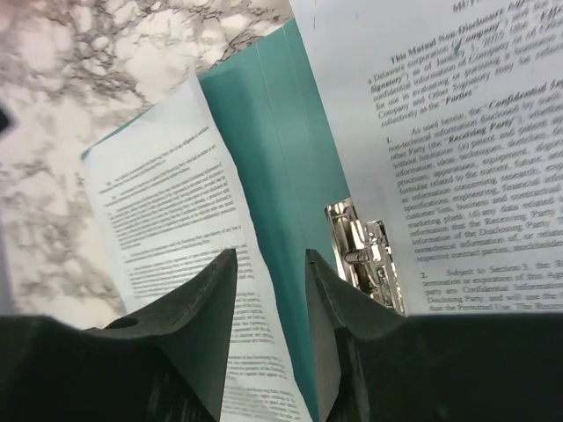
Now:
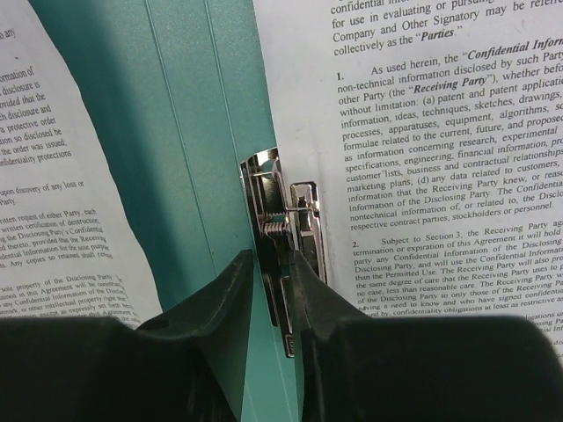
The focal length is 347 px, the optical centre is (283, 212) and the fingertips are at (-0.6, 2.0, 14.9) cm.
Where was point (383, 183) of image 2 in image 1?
[437, 218]
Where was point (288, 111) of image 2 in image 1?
[354, 169]
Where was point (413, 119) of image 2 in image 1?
[453, 162]
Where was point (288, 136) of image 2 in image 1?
[357, 187]
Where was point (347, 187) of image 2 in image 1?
[407, 224]
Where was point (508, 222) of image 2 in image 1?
out of view
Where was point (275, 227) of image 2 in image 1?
[353, 257]
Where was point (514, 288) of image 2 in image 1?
out of view
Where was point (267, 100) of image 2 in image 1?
[340, 163]
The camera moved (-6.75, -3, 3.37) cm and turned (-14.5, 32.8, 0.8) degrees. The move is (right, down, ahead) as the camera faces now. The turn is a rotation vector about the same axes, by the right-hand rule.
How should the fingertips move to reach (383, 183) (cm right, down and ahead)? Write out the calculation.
In image 1: (437, 218)
Lens distortion: small
Corrected for the turn = (437, 218) rotated by (14.5, -32.8, -0.8) degrees = (229, 128)
Parallax in x = 229 - 383 = -154 px
Pixels from centre = 229 - 283 = -54 px
Depth = (focal length * move right - pixels from centre * move ahead) / parallax = (347 * (-6.75) - (-54) * 3.37) / (-154) = (-2342.25 - (-181.98)) / (-154) = -2160.27 / (-154) = 14.0 cm
Right of the camera = (x - centre x) * depth / focal length = (383 - 283) * 14.0 / 347 = 4.0 cm
Down from the camera = (y - centre y) * depth / focal length = (183 - 212) * 14.0 / 347 = -1.2 cm
From the fingertips = (right, down, depth) - fingertips = (4.0, -1.2, 14.0) - (-0.6, 2.0, 14.9) = (4.6, -3.2, -0.9) cm
Between the fingers? no
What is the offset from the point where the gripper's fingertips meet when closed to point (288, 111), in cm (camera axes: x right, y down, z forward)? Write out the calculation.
In image 1: (354, 169)
Lens distortion: small
Corrected for the turn = (354, 169) rotated by (14.5, -32.8, -0.8) degrees = (143, 68)
Parallax in x = 143 - 288 = -145 px
Pixels from centre = 143 - 283 = -140 px
Depth = (focal length * move right - pixels from centre * move ahead) / parallax = (347 * (-6.75) - (-140) * 3.37) / (-145) = (-2342.25 - (-471.8)) / (-145) = -1870.45 / (-145) = 12.9 cm
Right of the camera = (x - centre x) * depth / focal length = (288 - 283) * 12.9 / 347 = 0.2 cm
Down from the camera = (y - centre y) * depth / focal length = (111 - 212) * 12.9 / 347 = -3.8 cm
From the fingertips = (right, down, depth) - fingertips = (0.2, -3.8, 12.9) - (-0.6, 2.0, 14.9) = (0.8, -5.8, -2.0) cm
Between the fingers? no
